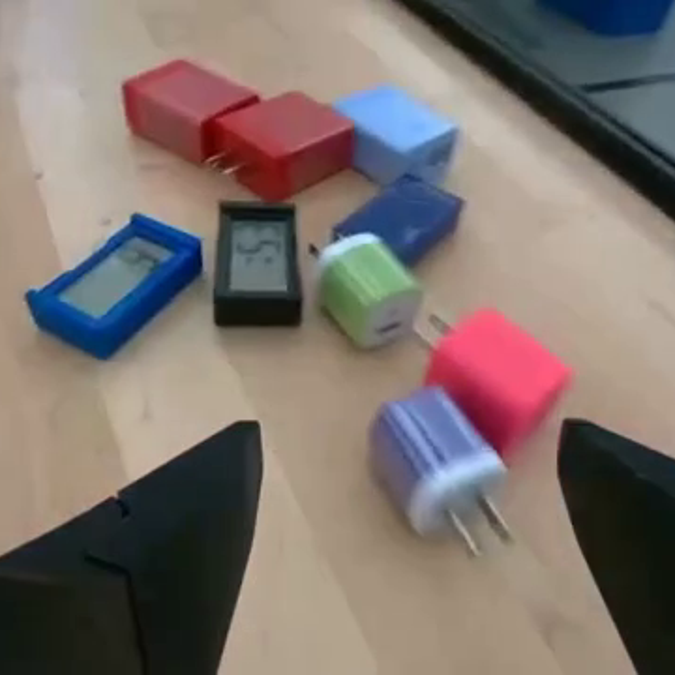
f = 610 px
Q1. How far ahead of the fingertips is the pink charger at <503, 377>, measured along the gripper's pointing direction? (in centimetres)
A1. 8.4

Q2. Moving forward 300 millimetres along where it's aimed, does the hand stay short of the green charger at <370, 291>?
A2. No

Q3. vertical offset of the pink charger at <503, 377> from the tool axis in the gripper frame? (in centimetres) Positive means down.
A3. +2.4

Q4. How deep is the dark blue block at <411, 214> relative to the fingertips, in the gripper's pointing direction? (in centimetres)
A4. 18.1

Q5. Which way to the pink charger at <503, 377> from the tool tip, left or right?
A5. right

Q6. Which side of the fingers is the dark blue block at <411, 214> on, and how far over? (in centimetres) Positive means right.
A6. +1.7

